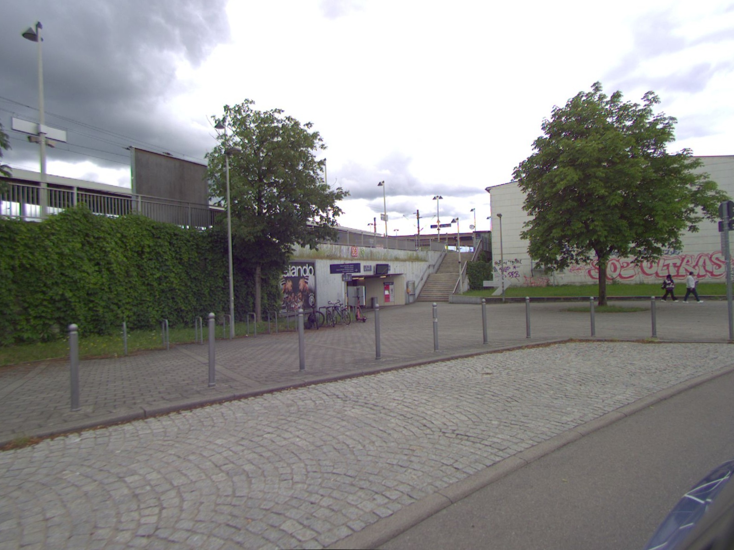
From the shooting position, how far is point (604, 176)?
72.5 ft

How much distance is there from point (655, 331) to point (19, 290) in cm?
1689

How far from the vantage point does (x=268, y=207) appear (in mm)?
18570

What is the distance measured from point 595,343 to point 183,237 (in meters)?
13.7

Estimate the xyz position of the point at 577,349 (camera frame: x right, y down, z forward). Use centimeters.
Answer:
(396, 134, 895)

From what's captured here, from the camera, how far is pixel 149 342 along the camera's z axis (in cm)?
1287

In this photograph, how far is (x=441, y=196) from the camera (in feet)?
164

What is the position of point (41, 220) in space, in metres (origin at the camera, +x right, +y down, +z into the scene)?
(-9.57, -1.55, 12.69)

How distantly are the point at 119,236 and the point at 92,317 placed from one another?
2.65 meters

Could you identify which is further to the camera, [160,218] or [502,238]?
[502,238]

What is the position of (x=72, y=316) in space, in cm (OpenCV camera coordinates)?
(-863, 118, 1274)

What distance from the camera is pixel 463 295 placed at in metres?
35.5

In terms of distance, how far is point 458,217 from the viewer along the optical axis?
1480 inches

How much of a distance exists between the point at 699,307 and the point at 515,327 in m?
12.7

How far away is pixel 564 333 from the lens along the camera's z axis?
1219cm

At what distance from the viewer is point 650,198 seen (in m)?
22.0

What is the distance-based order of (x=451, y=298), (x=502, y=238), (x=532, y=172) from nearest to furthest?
(x=532, y=172), (x=451, y=298), (x=502, y=238)

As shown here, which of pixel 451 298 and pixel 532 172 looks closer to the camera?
pixel 532 172

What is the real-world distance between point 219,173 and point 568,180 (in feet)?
49.1

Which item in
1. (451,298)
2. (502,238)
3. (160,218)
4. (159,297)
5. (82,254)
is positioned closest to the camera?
(82,254)

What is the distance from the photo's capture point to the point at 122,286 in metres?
14.4

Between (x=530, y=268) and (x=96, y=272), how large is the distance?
113 feet

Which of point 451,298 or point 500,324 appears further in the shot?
point 451,298
